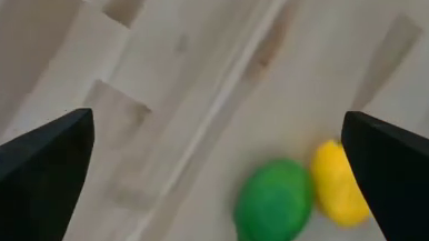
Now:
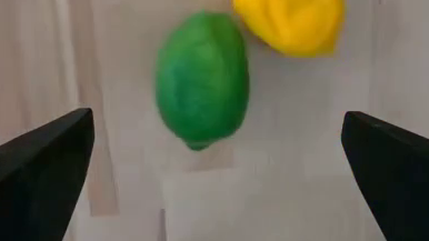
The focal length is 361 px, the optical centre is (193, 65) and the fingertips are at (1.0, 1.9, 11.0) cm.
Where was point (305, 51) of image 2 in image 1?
[342, 226]
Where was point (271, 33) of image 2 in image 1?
[331, 205]
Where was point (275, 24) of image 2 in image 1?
[337, 202]
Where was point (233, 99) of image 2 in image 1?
[291, 231]
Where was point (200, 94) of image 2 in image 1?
[276, 218]
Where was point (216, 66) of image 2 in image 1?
[297, 206]
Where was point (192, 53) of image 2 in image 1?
[291, 194]
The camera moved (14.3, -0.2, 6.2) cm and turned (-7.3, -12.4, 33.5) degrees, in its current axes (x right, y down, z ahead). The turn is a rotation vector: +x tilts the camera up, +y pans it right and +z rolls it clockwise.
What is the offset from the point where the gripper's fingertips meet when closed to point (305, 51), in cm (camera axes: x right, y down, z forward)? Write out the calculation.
Same point in image 1: (342, 226)
Lens distortion: small
Without the rotation = (342, 226) rotated by (7.3, 12.4, -33.5) degrees = (495, 52)
Shift in x = 495 − 305 = 190 px
Pixels from centre = 495 − 193 = 302 px
Depth = (focal length × move right − pixels from centre × move ahead) ÷ shift = (361 × 14.3 − 302 × 6.2) ÷ 190 = (5162.3 − 1872.4) ÷ 190 = 3289.9 ÷ 190 = 17.3 cm
Right of the camera = (x − centre x) × depth ÷ focal length = (305 − 193) × 17.3 ÷ 361 = 5.4 cm
Down from the camera = (y − centre y) × depth ÷ focal length = (51 − 65) × 17.3 ÷ 361 = -0.7 cm
Offset = (right, down, depth) − fingertips = (5.4, -0.7, 17.3) − (1.0, 1.9, 11.0) = (4.4, -2.6, 6.3) cm
Is that point where the fingertips would close? no
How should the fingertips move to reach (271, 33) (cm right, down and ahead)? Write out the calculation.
Same point in image 1: (331, 205)
Lens distortion: small
Without the rotation = (331, 205) rotated by (7.3, 12.4, -33.5) degrees = (471, 40)
Shift in x = 471 − 271 = 200 px
Pixels from centre = 471 − 193 = 278 px
Depth = (focal length × move right − pixels from centre × move ahead) ÷ shift = (361 × 14.3 − 278 × 6.2) ÷ 200 = (5162.3 − 1723.6) ÷ 200 = 3438.7 ÷ 200 = 17.2 cm
Right of the camera = (x − centre x) × depth ÷ focal length = (271 − 193) × 17.2 ÷ 361 = 3.7 cm
Down from the camera = (y − centre y) × depth ÷ focal length = (33 − 65) × 17.2 ÷ 361 = -1.5 cm
Offset = (right, down, depth) − fingertips = (3.7, -1.5, 17.2) − (1.0, 1.9, 11.0) = (2.7, -3.4, 6.2) cm
Is that point where the fingertips would close? no
